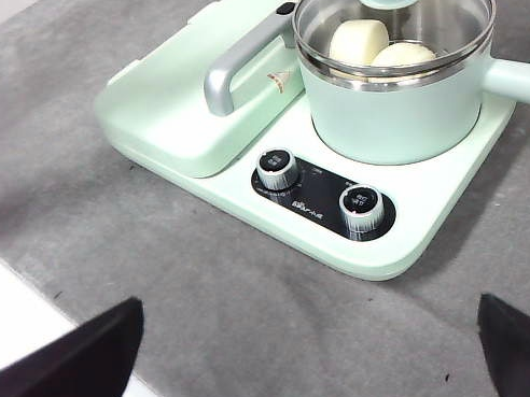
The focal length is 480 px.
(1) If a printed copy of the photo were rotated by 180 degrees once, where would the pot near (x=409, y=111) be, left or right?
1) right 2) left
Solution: 2
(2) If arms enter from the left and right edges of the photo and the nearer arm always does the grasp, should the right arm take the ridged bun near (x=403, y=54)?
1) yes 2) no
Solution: 1
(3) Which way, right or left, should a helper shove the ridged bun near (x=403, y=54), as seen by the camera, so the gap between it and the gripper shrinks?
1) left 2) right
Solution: 1
